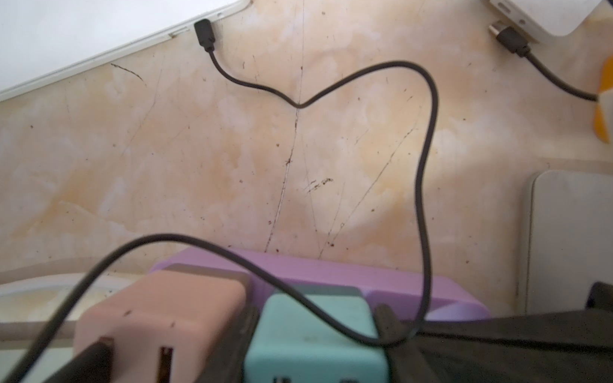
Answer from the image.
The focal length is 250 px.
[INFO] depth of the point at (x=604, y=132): 132 millimeters
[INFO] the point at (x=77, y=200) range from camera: 161 millimeters
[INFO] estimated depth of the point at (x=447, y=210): 143 millimeters
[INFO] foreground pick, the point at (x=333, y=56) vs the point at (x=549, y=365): the point at (x=549, y=365)
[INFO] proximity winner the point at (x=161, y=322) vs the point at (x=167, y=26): the point at (x=161, y=322)
